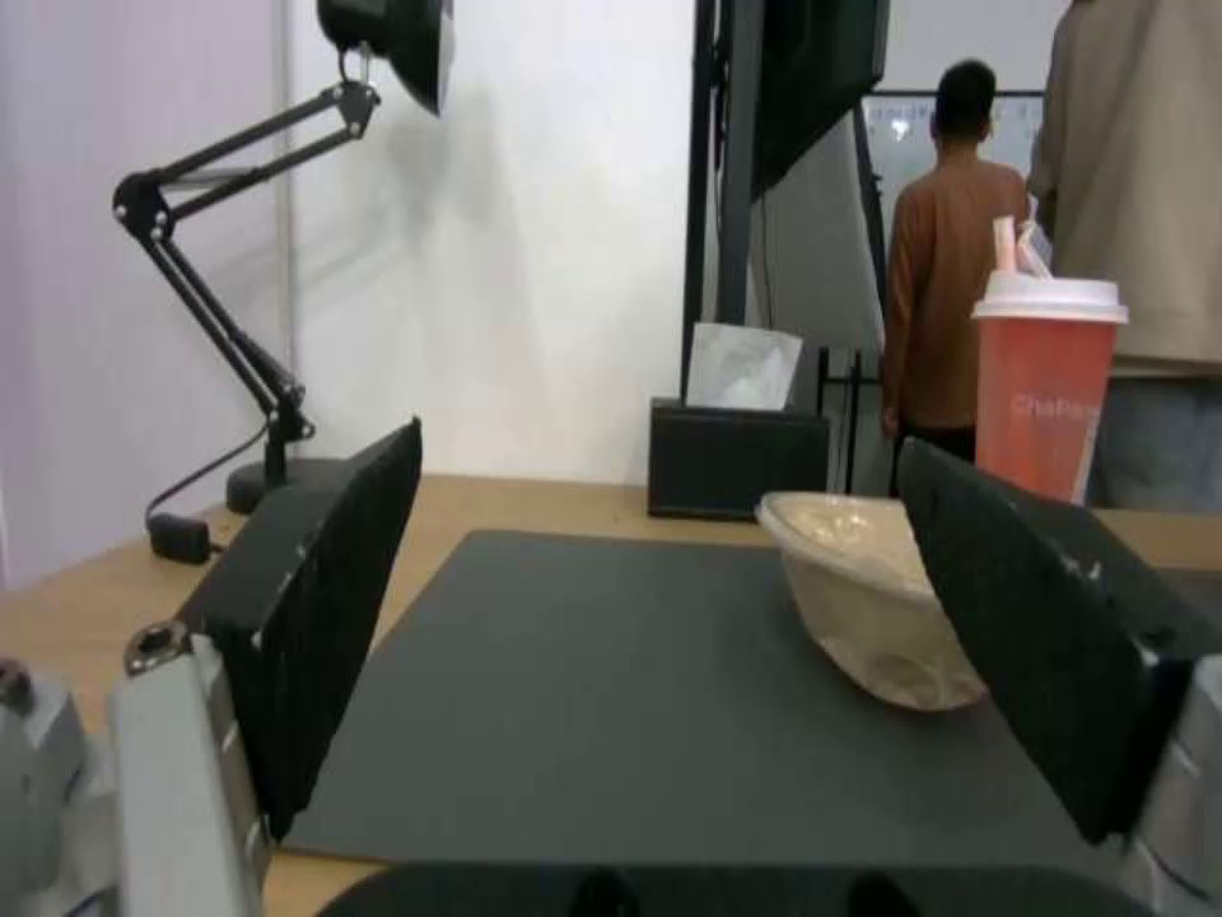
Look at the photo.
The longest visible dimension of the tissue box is 19.3 centimetres.
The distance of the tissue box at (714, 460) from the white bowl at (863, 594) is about 36.4 centimetres.
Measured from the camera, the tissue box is 67.6 centimetres away.
